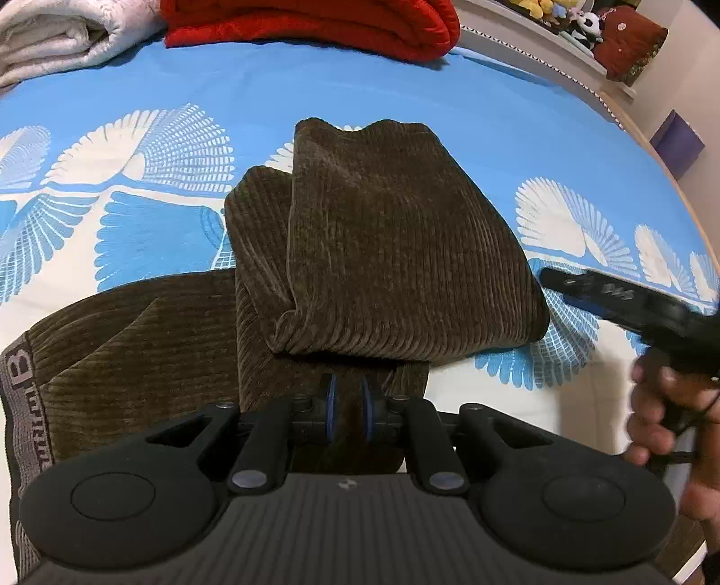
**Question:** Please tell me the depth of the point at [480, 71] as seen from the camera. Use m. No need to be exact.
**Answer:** Around 0.59 meters

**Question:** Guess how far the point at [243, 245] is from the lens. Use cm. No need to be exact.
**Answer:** Around 22 centimeters

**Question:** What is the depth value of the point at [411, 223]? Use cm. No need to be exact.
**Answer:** Around 25 centimeters

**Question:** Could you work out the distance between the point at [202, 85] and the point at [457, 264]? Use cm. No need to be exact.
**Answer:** Around 44 centimeters

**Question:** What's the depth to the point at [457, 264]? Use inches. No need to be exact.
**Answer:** Around 10 inches

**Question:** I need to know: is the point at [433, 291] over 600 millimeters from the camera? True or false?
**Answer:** False

